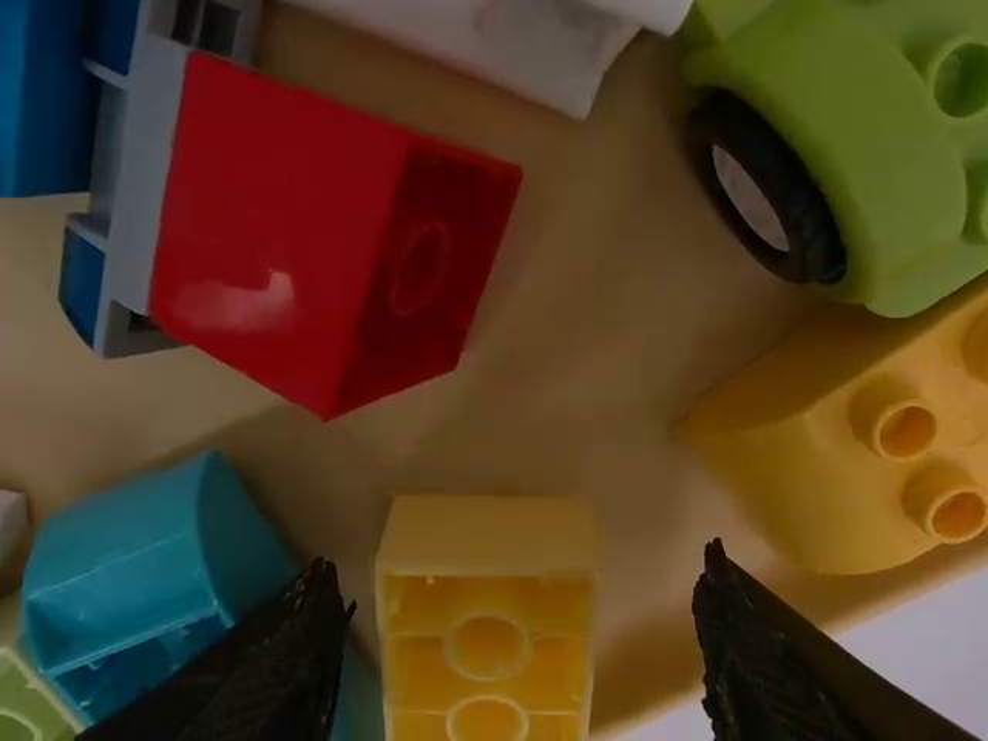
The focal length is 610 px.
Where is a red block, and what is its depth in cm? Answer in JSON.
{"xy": [292, 247], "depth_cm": 6.6}
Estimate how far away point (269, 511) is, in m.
0.108
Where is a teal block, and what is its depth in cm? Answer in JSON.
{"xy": [156, 573], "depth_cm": 8.7}
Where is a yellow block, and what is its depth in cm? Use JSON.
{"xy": [487, 616], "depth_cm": 9.0}
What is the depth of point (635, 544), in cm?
11.1
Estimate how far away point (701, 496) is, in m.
0.107
